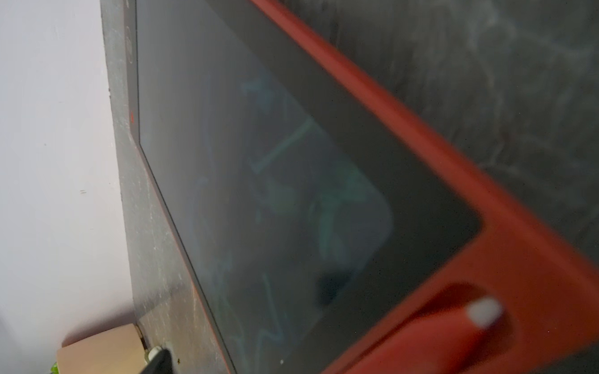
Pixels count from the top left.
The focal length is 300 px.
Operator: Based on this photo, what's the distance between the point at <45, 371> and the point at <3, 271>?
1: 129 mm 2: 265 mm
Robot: 2: 265 mm
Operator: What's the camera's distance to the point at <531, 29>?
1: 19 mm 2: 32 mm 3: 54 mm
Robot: 3: 54 mm
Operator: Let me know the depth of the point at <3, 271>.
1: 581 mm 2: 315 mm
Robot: 2: 315 mm
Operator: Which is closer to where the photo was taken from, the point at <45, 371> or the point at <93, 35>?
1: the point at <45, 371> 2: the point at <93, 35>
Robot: 2: the point at <93, 35>
